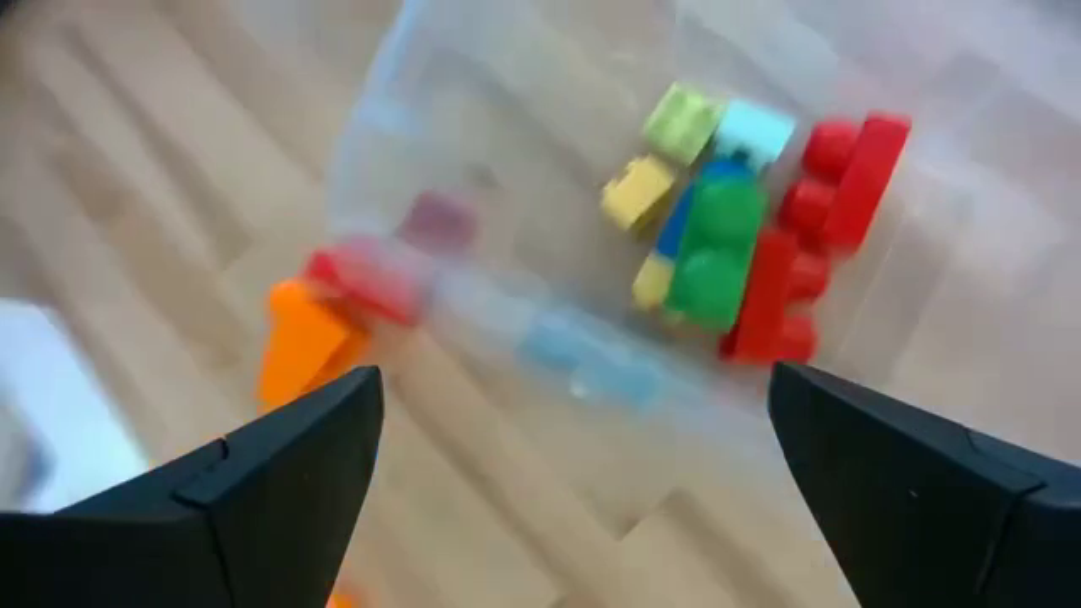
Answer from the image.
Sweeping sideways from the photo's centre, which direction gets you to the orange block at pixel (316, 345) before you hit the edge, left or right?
Left
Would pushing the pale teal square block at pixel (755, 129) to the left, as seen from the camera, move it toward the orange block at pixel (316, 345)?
Yes
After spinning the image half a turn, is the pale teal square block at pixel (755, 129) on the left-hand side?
Yes
